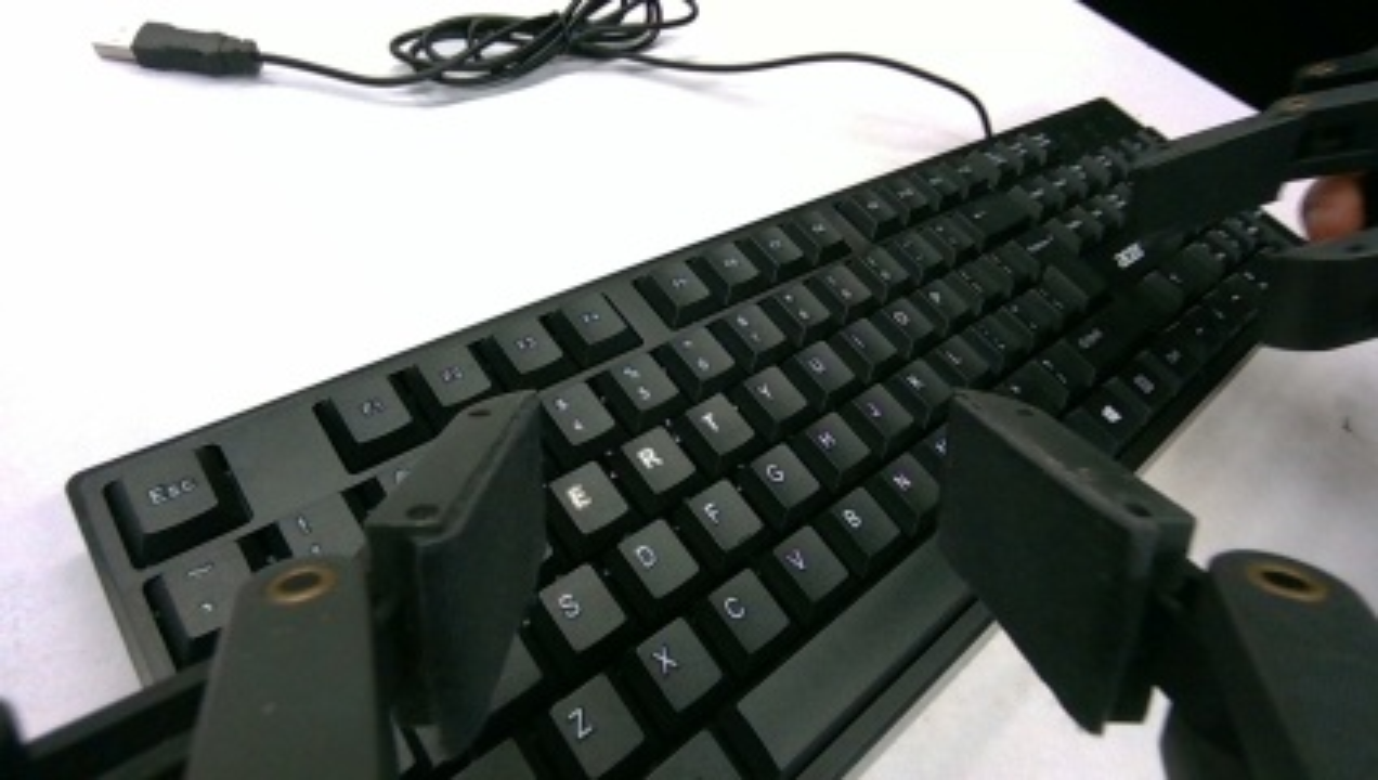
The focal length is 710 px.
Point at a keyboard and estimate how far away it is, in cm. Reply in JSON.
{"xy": [752, 615], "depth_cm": 14.5}
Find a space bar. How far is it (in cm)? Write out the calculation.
Position in the image: (807, 700)
Opposite edges: (819, 633), (876, 692)
Size in the image = √((876 - 819)² + (692 - 633)²) = 82 px
Real size ≈ 1.6 cm
Distance = focal length · real size / size in the image = 710 · 1.6 / 82 = 13.9 cm
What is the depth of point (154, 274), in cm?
18.2
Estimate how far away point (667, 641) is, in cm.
13.7
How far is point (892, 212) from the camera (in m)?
0.24
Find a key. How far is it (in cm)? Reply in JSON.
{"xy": [173, 495], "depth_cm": 12.9}
